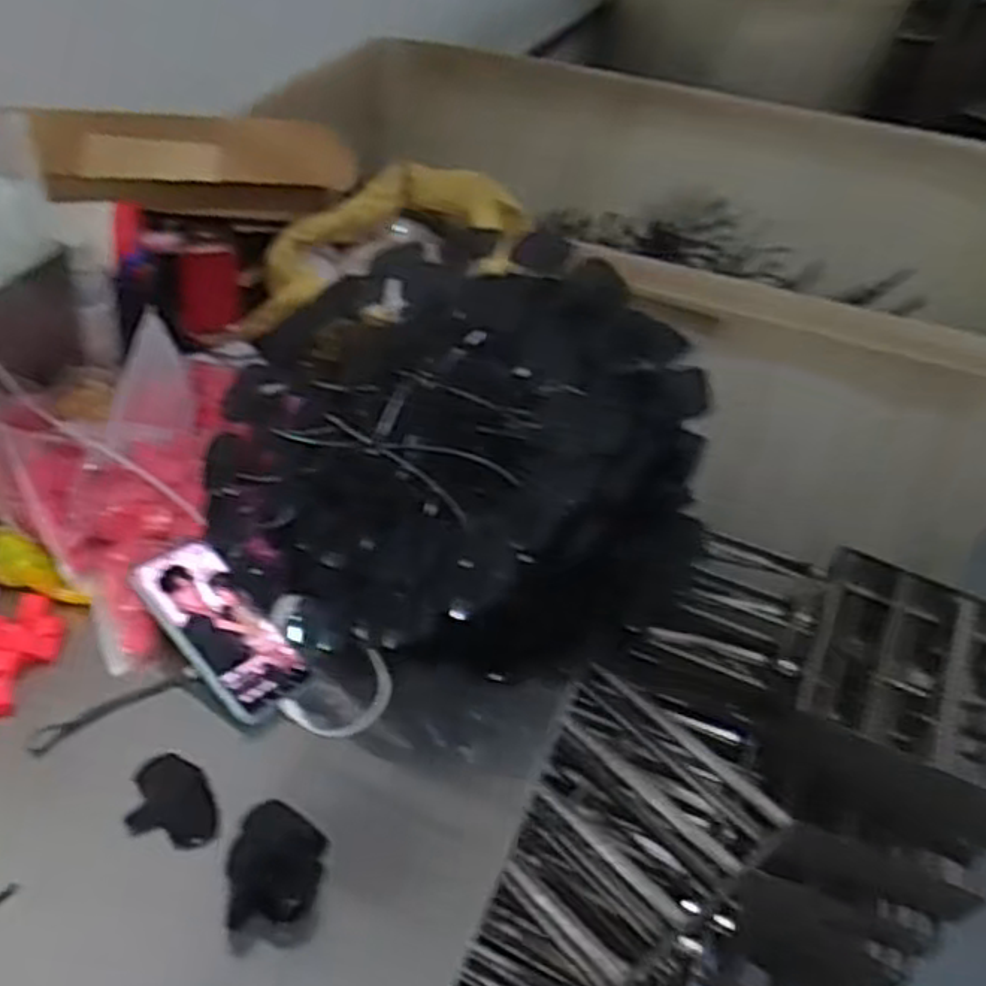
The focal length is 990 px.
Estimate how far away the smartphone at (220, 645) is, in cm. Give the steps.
Opposite edges: (147, 560), (271, 713)
Physical size parallel to the image plane ≈ 15.7 cm
Size in the image = √((271 - 147)² + (713 - 560)²) = 197 px
Distance = focal length · physical size / size in the image = 990 · 15.7 / 197 = 78.9 cm
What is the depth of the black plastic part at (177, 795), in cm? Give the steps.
Opposite edges: (176, 753), (176, 849)
Physical size parallel to the image plane ≈ 6.9 cm
Size in the image = 849 - 753 = 96 px
Distance = focal length · physical size / size in the image = 990 · 6.9 / 96 = 71.2 cm
